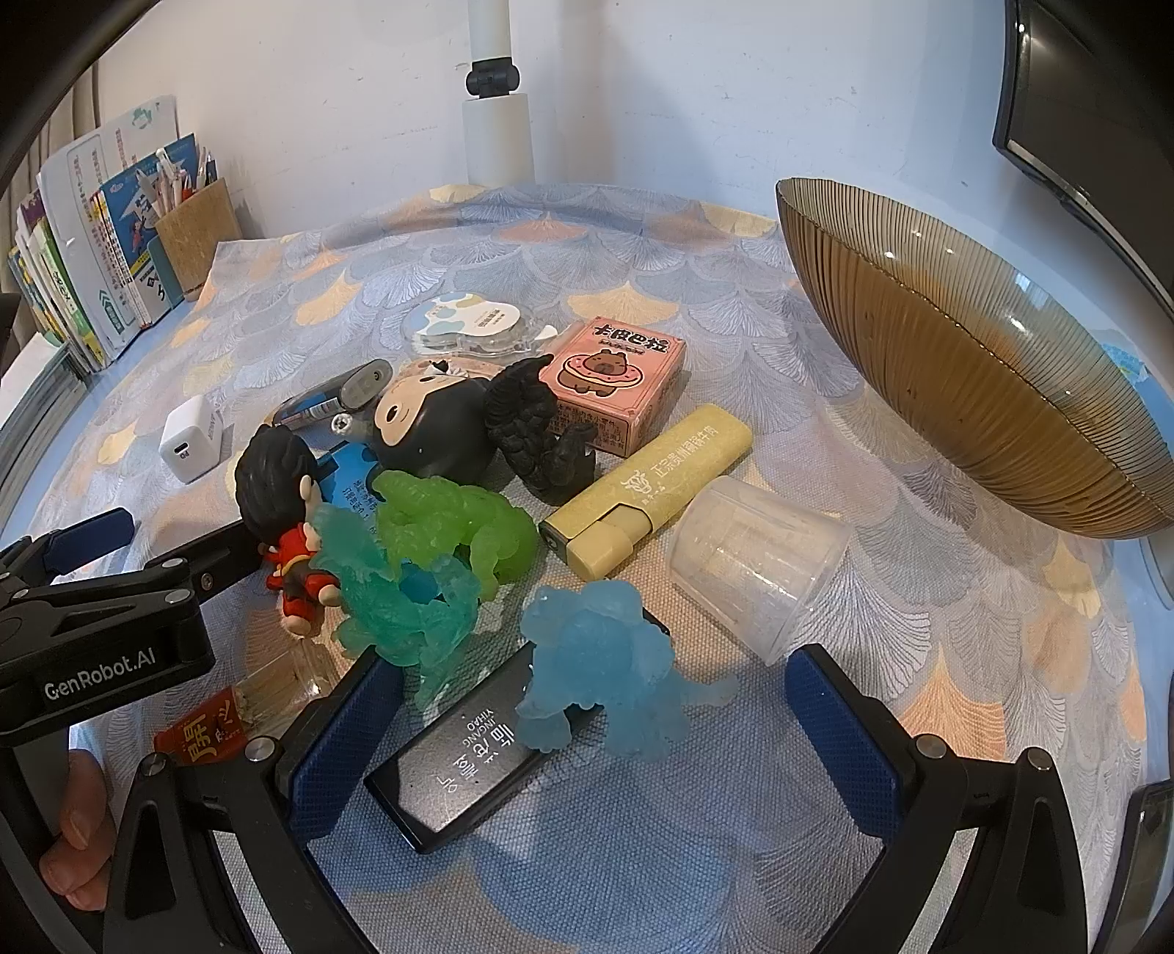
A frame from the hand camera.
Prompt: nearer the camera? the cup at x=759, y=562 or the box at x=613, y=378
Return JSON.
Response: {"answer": "cup"}

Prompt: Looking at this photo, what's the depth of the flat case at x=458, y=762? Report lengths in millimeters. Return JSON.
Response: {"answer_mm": 87}

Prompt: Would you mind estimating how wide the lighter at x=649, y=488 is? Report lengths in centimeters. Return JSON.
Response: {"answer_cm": 2.3}

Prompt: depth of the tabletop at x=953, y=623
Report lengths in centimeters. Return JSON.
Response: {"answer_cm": 11.3}

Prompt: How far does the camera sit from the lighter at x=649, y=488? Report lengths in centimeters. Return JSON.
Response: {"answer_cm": 13.3}

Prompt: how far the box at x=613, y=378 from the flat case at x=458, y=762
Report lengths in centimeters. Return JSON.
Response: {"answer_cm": 12.7}

